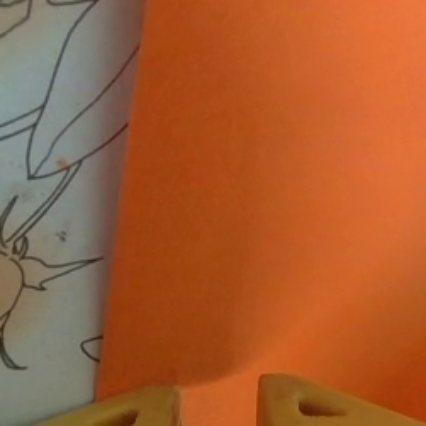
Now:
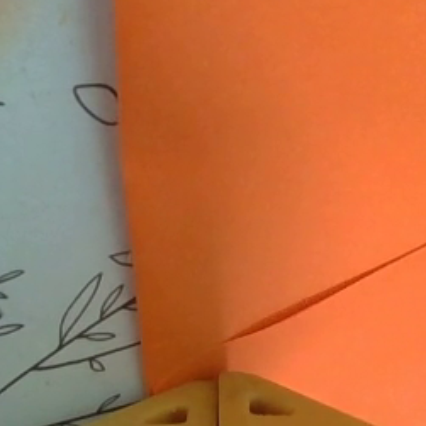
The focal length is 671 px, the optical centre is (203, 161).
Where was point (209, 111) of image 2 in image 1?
[184, 336]
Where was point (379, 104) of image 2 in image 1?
[314, 299]
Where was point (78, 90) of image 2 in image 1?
[84, 345]
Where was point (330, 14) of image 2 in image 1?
[278, 248]
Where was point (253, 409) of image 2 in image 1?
on the gripper
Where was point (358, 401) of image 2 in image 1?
out of view
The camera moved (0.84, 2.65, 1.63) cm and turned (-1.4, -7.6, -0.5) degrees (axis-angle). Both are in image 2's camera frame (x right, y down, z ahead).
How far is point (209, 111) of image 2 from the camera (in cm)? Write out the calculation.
Match in image 1: (184, 336)
Lens distortion: small
Corrected for the turn = (184, 336) rotated by (1.4, 7.6, 0.5) degrees = (272, 320)
Disparity in y = 320 - 111 = 209 px
Pixels from centre = 320 - 161 = 159 px
Depth = (focal length * move down - pixels from centre * move ahead) / disparity = (671 * 2.65 - 159 * 1.63) / 209 = (1778.15 - 259.17) / 209 = 1518.98 / 209 = 7.3 cm
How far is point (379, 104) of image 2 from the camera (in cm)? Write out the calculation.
Match in image 1: (314, 299)
Lens distortion: small
Corrected for the turn = (314, 299) rotated by (1.4, 7.6, 0.5) degrees = (406, 287)
Disparity in y = 287 - 104 = 183 px
Pixels from centre = 287 - 161 = 126 px
Depth = (focal length * move down - pixels from centre * move ahead) / disparity = (671 * 2.65 - 126 * 1.63) / 183 = (1778.15 - 205.38) / 183 = 1572.77 / 183 = 8.6 cm
